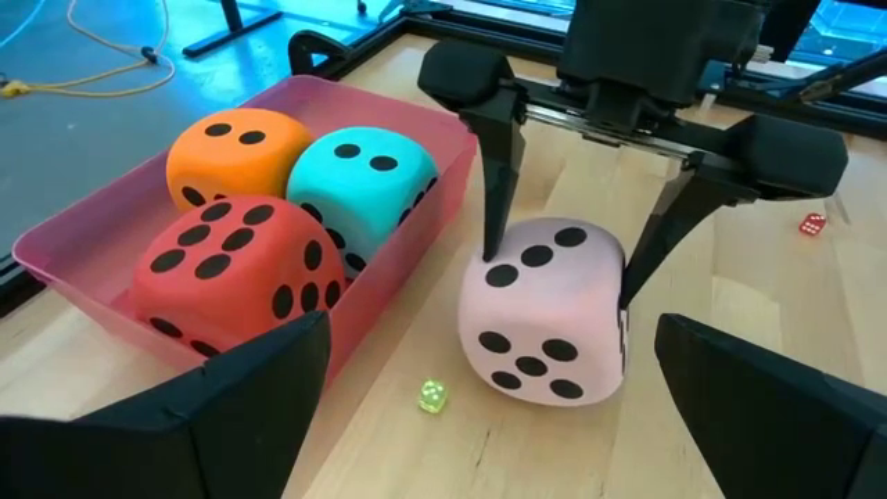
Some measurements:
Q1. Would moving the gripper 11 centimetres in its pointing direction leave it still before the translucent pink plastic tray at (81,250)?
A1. yes

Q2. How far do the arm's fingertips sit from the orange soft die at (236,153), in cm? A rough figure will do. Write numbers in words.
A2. twenty-three centimetres

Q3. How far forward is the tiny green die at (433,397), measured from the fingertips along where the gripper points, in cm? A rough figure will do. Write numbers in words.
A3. twelve centimetres

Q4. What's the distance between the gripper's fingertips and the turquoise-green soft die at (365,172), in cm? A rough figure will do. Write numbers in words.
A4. nineteen centimetres

